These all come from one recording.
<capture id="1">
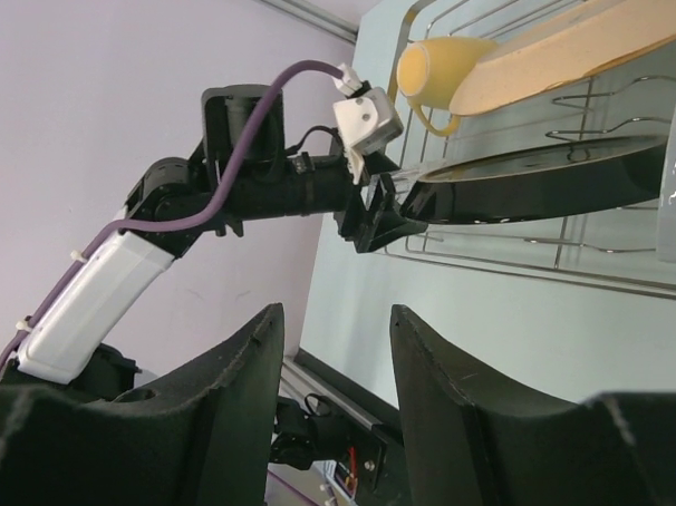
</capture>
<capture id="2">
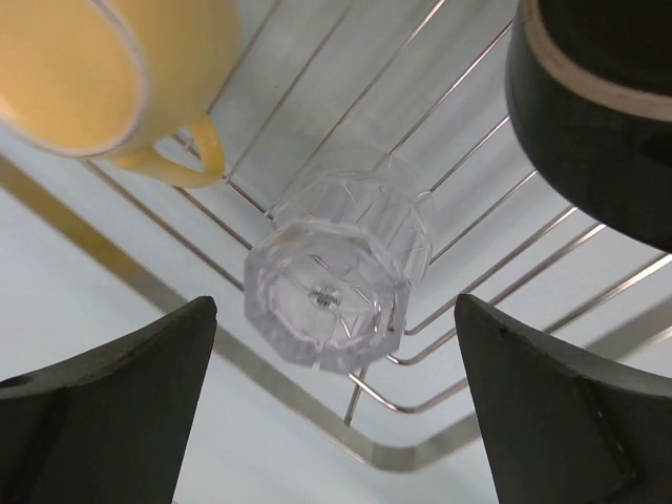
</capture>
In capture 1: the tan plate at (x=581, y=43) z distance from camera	26 centimeters
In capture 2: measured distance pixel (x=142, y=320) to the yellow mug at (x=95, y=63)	26 centimeters
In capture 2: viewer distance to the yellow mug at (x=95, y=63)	12 centimeters
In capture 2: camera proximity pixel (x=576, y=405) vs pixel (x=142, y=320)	pixel (x=576, y=405)
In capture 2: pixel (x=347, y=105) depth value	22 centimeters
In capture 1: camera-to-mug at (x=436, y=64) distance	45 centimeters
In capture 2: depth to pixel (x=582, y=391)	7 centimeters
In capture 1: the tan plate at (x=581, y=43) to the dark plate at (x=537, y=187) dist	9 centimeters
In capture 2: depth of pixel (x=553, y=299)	25 centimeters
